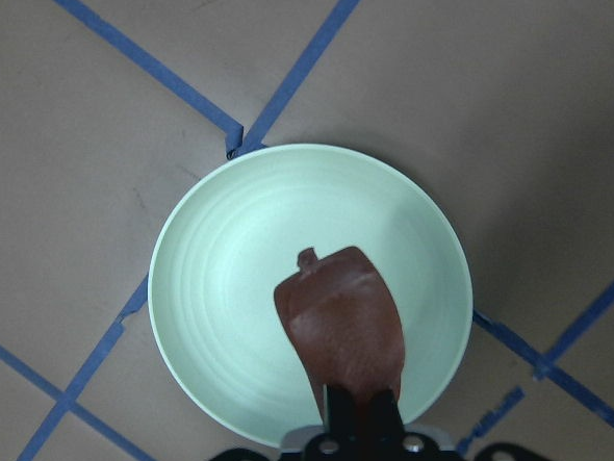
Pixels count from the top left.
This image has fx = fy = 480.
Input: What depth does the camera see point 499,231 at?
Output: 32.3 centimetres
Input: distance camera point 244,384
Output: 33.9 centimetres
Input: Could you estimate how far point 488,370 is from the camera?
Output: 34.2 centimetres
